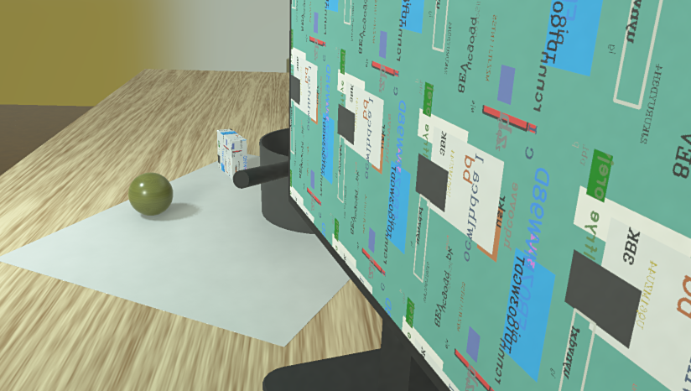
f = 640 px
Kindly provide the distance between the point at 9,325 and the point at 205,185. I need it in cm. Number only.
47.5
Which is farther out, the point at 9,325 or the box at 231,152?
box at 231,152
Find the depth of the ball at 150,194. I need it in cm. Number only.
94.6
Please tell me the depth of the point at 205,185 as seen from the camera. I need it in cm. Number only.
112.0
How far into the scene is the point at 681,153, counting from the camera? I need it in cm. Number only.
23.2
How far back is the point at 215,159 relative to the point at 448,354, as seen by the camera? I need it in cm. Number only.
85.6
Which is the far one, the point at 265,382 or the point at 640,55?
point at 265,382
